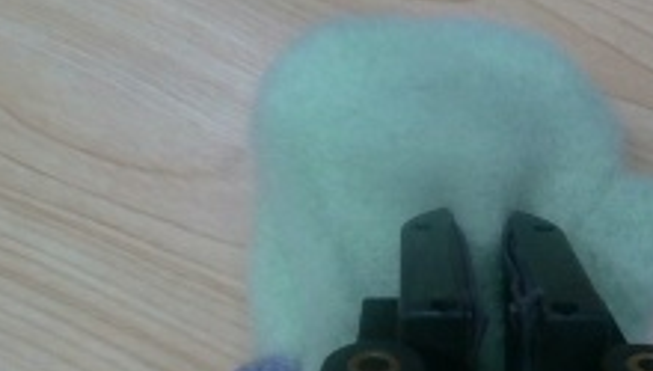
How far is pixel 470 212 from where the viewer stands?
0.321ft

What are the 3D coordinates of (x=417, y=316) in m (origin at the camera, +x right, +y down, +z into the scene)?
(0.011, 0.016, 0.075)

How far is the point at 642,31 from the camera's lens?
5.52 inches

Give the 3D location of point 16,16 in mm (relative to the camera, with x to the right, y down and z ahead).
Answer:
(-72, -39, 165)

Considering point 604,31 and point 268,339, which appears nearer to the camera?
point 268,339

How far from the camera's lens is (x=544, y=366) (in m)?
0.072

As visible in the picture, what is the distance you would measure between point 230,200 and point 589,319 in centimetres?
8.2

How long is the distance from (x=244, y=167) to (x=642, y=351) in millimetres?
91

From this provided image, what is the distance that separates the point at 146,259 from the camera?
0.133 metres

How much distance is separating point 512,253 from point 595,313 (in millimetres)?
18

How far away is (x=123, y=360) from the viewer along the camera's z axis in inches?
4.91

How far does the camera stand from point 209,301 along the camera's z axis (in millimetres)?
127

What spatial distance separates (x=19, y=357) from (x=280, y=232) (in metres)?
0.057

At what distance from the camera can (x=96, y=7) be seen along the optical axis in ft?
0.537

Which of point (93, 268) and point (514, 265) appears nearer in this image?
point (514, 265)

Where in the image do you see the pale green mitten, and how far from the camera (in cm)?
(437, 135), 10.2 cm

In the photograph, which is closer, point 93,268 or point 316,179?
point 316,179

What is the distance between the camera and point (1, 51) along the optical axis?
0.161m
